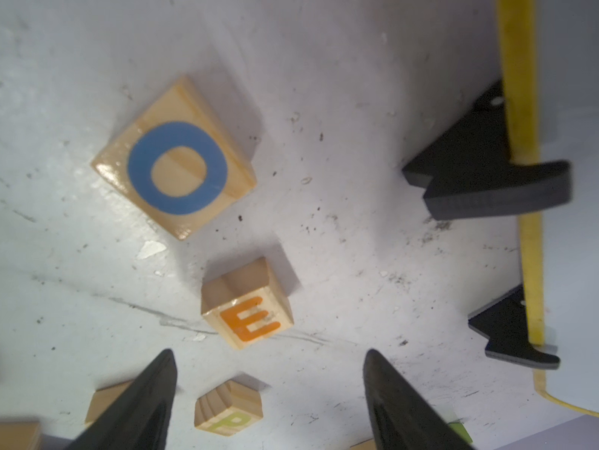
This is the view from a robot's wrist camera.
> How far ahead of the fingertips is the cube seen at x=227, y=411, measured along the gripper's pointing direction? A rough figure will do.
2 cm
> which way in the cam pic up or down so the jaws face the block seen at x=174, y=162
up
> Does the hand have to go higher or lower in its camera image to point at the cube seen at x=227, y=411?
down
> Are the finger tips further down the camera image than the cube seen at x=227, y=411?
no
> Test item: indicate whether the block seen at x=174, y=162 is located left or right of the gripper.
left
